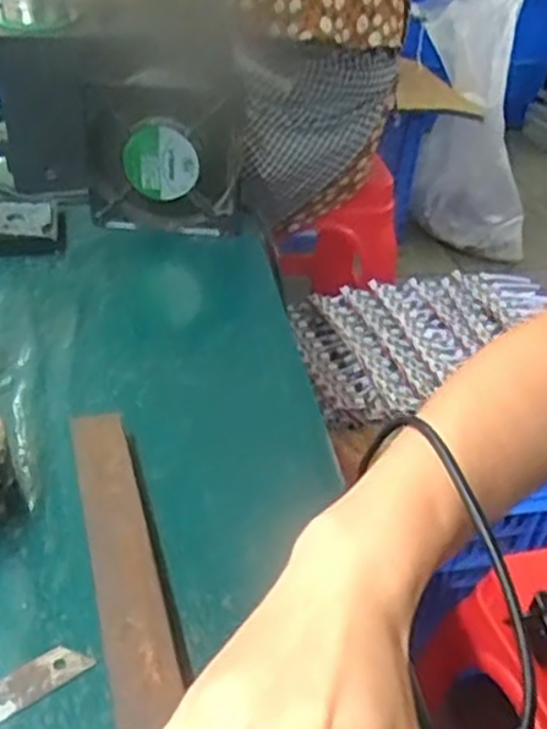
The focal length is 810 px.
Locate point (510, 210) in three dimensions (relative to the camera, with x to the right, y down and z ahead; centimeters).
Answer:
(62.7, -40.6, 222.5)

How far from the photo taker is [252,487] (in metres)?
0.455

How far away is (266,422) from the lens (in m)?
0.498

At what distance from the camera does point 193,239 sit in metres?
0.666

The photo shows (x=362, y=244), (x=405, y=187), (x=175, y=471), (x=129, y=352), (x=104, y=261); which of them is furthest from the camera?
(x=405, y=187)

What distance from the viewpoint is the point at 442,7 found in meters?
2.241

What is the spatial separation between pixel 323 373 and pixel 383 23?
1.549ft

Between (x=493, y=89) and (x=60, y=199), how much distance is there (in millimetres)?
1672

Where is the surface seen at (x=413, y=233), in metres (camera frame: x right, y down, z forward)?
(0.352, -0.333, 2.115)

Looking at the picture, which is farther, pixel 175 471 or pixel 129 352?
pixel 129 352

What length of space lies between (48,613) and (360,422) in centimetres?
65.0

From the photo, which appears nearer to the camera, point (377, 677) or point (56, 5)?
point (377, 677)

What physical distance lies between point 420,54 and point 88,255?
6.133 ft

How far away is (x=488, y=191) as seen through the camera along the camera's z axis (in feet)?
7.048

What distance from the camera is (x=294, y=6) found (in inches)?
40.25

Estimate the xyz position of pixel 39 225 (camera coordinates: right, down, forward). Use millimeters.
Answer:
(-186, -110, 642)

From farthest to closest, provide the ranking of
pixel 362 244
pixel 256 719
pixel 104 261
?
1. pixel 362 244
2. pixel 104 261
3. pixel 256 719

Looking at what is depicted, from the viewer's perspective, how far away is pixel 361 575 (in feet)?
1.003

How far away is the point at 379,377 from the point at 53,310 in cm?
55.9

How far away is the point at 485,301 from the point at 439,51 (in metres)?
1.267

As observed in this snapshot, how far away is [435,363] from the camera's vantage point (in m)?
1.070

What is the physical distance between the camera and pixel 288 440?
0.488 meters
